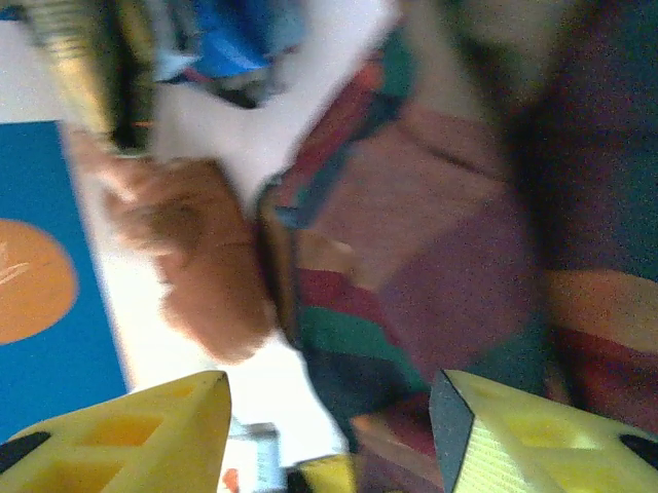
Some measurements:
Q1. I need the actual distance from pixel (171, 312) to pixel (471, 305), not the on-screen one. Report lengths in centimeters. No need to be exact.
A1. Estimated: 31 cm.

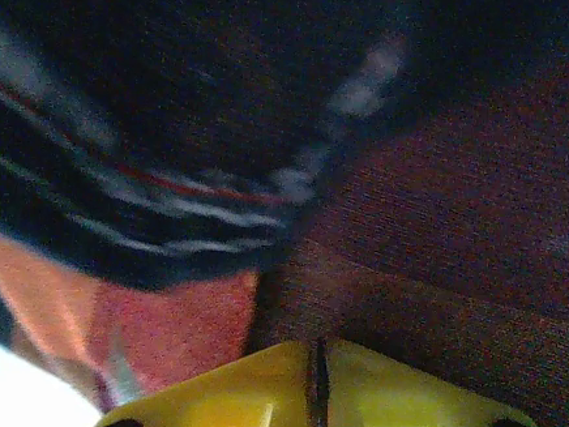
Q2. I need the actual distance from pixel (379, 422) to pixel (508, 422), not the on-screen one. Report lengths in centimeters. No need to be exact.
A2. Estimated: 2 cm.

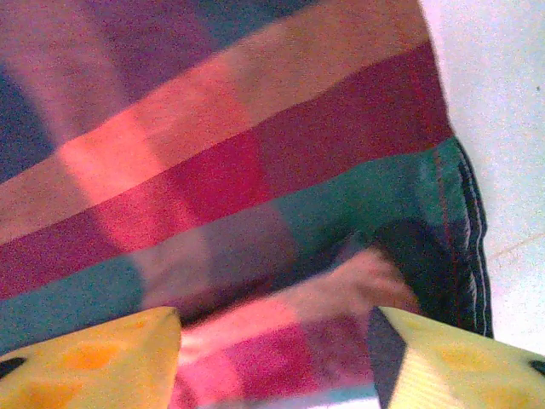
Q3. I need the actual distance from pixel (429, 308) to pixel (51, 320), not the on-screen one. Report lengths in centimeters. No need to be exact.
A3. Estimated: 23 cm.

